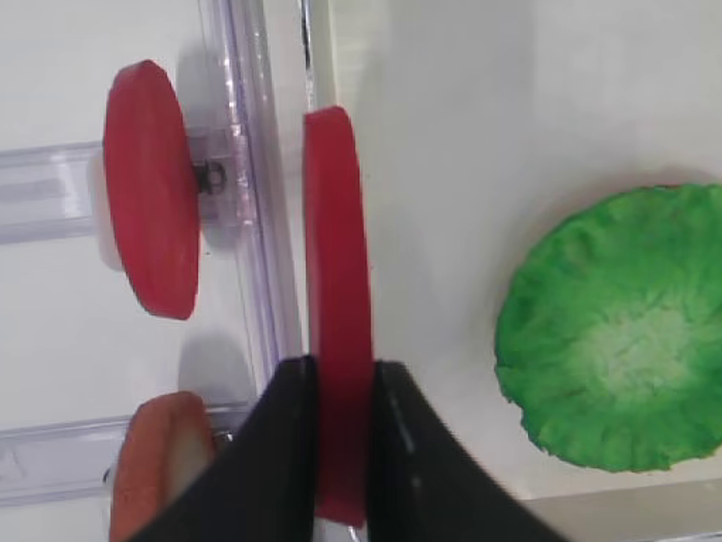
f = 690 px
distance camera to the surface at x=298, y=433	3.6 in
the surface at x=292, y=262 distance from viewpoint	10.8 in
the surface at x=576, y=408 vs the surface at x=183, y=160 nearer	the surface at x=183, y=160
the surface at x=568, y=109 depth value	10.3 in
